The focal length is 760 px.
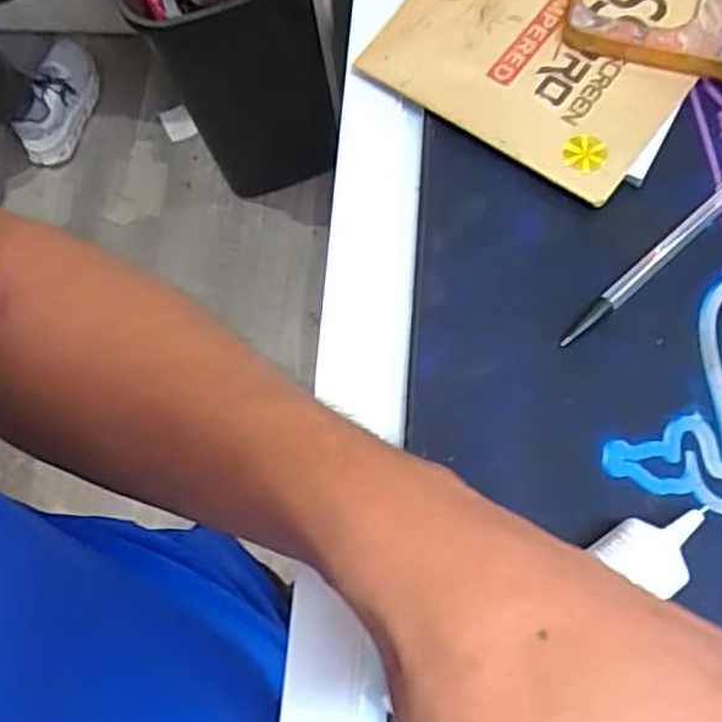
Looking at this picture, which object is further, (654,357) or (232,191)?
(232,191)

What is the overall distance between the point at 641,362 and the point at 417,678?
190mm

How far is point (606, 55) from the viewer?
1.164 ft

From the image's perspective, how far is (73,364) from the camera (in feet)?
0.885

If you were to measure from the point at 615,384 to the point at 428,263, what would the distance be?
0.097 metres

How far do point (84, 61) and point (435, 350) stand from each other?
4.913ft

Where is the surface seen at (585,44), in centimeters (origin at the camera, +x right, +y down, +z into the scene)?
(10.5, -14.6, 35.4)

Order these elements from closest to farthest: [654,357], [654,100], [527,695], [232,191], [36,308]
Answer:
1. [527,695]
2. [36,308]
3. [654,357]
4. [654,100]
5. [232,191]

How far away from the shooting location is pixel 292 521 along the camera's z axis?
209mm

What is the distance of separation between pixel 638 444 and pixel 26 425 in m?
0.239

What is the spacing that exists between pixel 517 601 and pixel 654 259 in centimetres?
20.2

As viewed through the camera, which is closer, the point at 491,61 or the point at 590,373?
the point at 590,373

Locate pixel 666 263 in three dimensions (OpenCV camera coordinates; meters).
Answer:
(0.133, -0.042, 0.321)

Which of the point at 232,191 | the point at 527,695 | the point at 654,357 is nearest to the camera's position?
the point at 527,695

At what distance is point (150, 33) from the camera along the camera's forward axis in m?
1.121

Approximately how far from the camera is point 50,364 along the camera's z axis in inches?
10.82

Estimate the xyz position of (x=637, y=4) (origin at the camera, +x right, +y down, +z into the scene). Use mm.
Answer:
(134, -171, 367)

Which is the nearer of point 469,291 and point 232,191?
point 469,291

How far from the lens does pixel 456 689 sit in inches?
6.29

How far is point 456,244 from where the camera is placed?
1.111 feet

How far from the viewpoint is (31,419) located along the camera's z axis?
0.972 feet

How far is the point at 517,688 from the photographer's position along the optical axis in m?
0.155

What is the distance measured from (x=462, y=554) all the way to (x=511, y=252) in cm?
18.3
